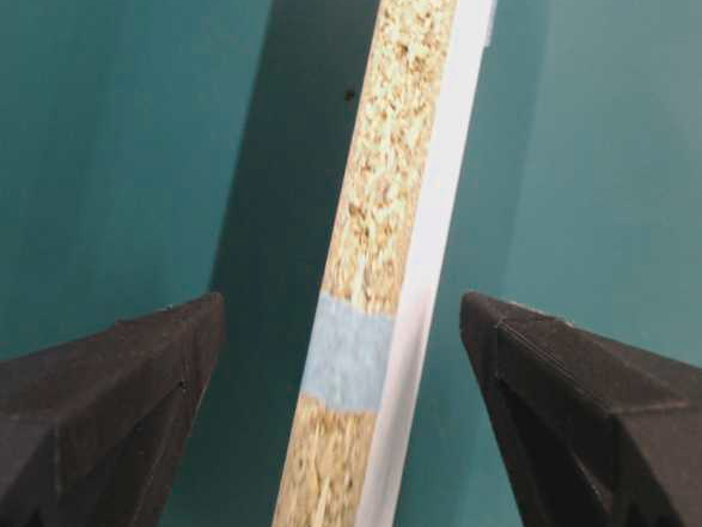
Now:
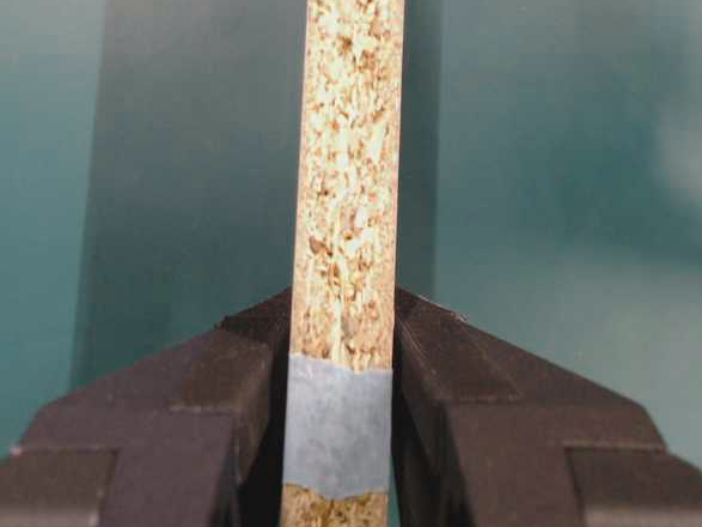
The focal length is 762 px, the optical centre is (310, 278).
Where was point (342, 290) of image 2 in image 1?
moved
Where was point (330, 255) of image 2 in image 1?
moved
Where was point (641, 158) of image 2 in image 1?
out of view
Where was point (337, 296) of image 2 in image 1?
moved
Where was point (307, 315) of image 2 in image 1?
moved
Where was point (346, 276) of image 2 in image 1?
moved
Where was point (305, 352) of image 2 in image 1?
moved
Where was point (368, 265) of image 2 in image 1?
moved
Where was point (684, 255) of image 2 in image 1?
out of view
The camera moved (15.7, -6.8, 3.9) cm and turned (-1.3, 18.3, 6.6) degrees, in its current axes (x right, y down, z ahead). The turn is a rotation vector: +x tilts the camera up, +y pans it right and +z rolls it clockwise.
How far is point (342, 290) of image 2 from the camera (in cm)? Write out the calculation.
In image 1: it moved, so can't triangulate
Estimated depth ≈ 11.2 cm
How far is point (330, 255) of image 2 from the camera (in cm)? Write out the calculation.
In image 1: it moved, so can't triangulate
Estimated depth ≈ 11.1 cm
